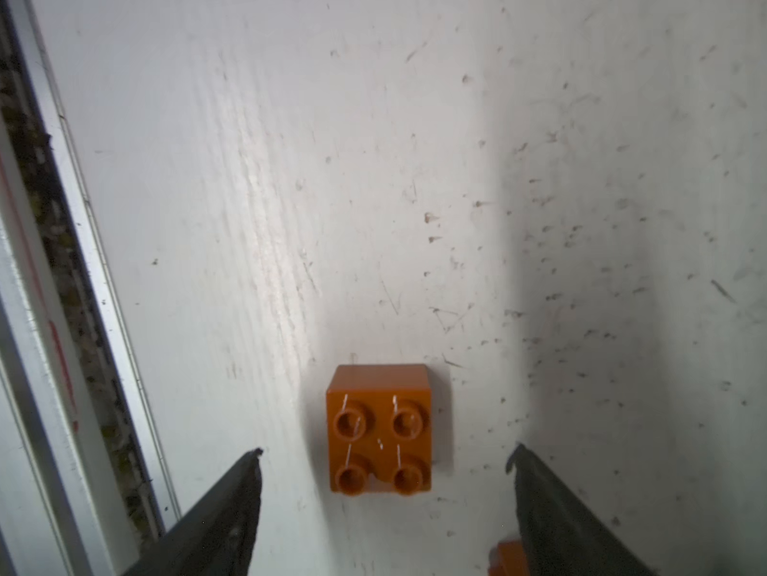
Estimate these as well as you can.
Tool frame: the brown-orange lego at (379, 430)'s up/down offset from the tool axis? up 0.3 in
